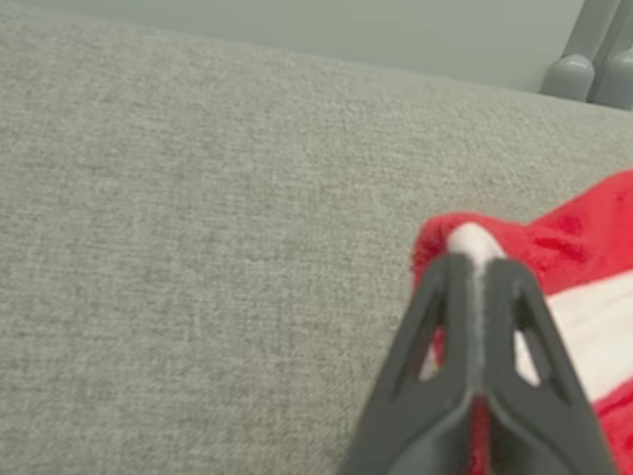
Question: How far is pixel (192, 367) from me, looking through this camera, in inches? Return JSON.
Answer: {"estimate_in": 5.9}

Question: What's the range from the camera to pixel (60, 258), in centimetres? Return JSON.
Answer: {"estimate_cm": 16.5}

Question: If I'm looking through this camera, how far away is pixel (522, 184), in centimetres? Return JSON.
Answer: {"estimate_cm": 22.0}

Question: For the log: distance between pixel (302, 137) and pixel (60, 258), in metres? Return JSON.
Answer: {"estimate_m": 0.077}

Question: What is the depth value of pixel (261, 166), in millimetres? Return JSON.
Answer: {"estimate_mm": 202}

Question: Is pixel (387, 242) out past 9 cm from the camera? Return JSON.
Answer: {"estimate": true}

